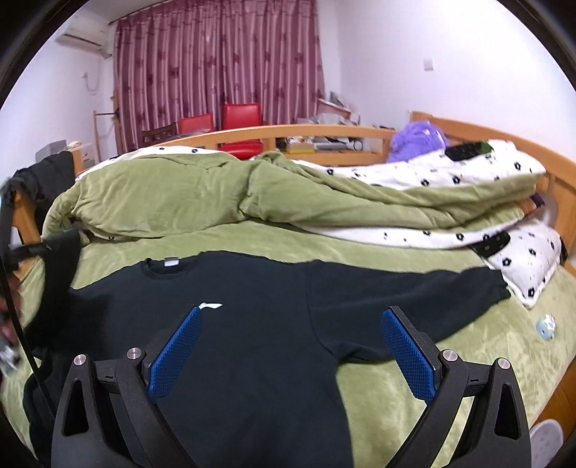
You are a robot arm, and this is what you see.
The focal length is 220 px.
Query: Report the depth value at point 466,295. Roughly is fine. Use a full sentence.
Result: The distance from the camera to point 466,295 is 335 millimetres.
Query: How far is point 445,397 from where the picture was taken? Roughly is fine. Use a full sentence.
Result: The distance from the camera to point 445,397 is 46 millimetres.
Query: How far back from the lens is point 282,421? Roughly is fine. Use a full sentence.
Result: The camera sees point 282,421 at a depth of 199 millimetres.
Query: Is the separation between point 251,116 and the camera under 890 millimetres?
Result: no
